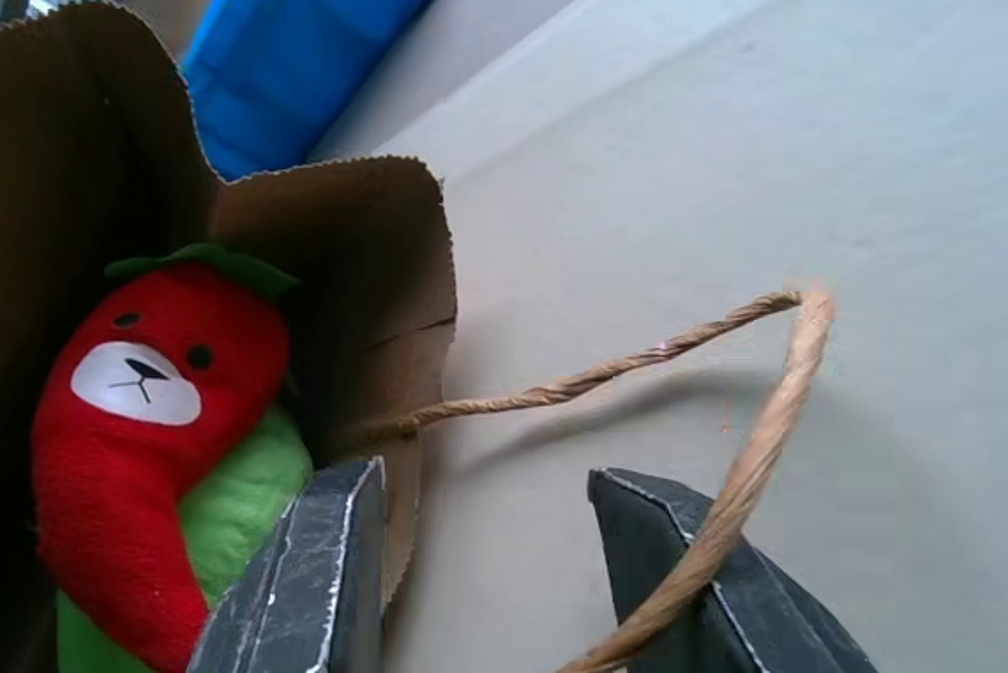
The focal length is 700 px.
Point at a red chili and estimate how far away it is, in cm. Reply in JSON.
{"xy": [136, 449], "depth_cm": 14.7}
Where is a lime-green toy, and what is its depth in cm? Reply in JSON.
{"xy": [246, 500], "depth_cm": 16.2}
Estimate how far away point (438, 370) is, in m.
0.166
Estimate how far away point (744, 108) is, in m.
0.149
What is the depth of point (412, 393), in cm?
16.9
